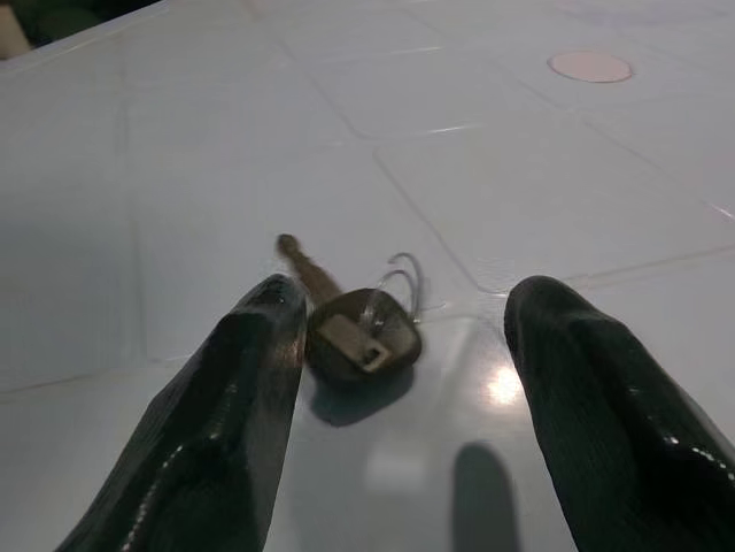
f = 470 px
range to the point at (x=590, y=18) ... 0.349m.
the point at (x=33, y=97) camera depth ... 0.277m.
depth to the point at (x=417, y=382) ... 0.128m.
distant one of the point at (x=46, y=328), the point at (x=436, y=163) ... The point at (x=436, y=163).
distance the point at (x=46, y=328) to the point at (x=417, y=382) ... 0.116m.
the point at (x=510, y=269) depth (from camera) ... 0.158m.
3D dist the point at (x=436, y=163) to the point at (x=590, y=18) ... 0.241m.
